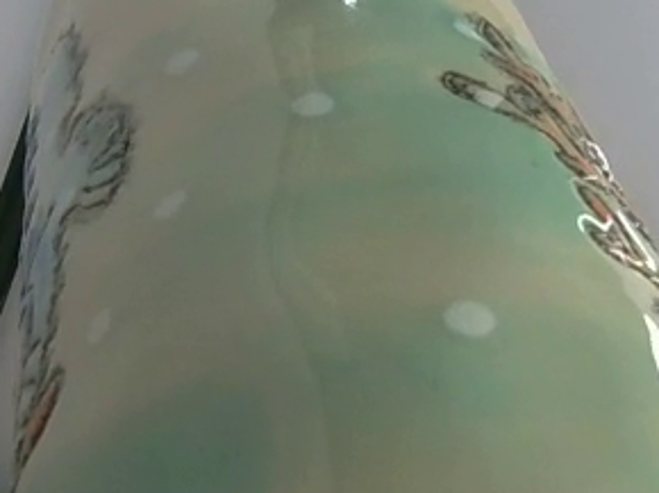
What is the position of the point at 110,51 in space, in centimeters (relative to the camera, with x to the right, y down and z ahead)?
(-2.8, -2.5, 11.7)

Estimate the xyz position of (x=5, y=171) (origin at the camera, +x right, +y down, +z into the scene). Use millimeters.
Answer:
(-313, -71, 878)

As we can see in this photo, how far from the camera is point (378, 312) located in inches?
2.55

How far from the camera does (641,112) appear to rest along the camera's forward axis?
0.725 m

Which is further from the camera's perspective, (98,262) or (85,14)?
(85,14)

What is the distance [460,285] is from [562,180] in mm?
23

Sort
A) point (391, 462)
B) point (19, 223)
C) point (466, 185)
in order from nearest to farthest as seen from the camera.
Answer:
point (391, 462) → point (466, 185) → point (19, 223)

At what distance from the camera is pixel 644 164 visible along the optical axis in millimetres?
727

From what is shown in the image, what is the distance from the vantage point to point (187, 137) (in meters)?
0.091

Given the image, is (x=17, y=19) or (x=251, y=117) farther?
(x=17, y=19)

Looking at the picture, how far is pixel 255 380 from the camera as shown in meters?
0.063

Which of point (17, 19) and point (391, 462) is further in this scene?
point (17, 19)

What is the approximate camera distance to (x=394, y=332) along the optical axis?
0.208ft

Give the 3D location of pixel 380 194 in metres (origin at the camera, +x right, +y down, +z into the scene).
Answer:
(0.004, -0.004, 0.076)

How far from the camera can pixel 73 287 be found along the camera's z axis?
0.084 m

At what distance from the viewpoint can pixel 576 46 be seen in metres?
0.735

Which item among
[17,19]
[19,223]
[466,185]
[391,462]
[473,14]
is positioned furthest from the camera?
[19,223]

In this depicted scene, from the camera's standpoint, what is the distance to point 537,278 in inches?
2.74

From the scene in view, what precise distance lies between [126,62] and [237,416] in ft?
0.209
